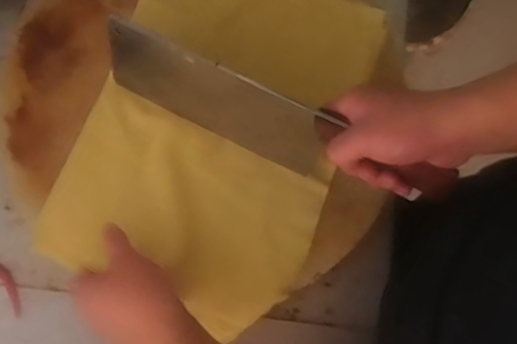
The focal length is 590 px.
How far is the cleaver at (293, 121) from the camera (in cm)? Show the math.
Edge pixels: (109, 46), (443, 189)
True size ≈ 34.1 cm
Apparent size = √((443 - 109)² + (189 - 46)²) = 363 px
Distance = focal length × true size / apparent size = 590 × 34.1 / 363 = 55.4 cm
